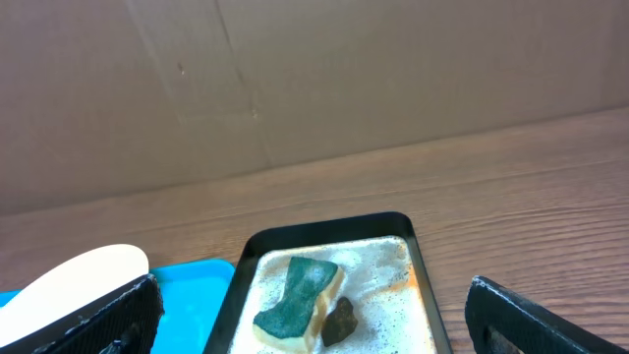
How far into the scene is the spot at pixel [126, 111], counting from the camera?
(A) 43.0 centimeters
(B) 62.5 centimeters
(B) 62.5 centimeters
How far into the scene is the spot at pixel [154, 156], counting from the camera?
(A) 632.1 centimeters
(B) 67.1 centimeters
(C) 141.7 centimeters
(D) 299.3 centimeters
(B) 67.1 centimeters
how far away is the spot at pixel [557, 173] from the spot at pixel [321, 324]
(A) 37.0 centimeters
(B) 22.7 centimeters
(A) 37.0 centimeters
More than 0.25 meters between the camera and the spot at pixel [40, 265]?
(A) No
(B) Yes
(B) Yes
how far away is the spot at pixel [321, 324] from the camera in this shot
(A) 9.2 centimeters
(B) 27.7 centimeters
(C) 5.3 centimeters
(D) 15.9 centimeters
(B) 27.7 centimeters
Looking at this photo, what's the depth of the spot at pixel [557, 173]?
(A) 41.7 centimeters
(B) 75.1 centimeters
(A) 41.7 centimeters
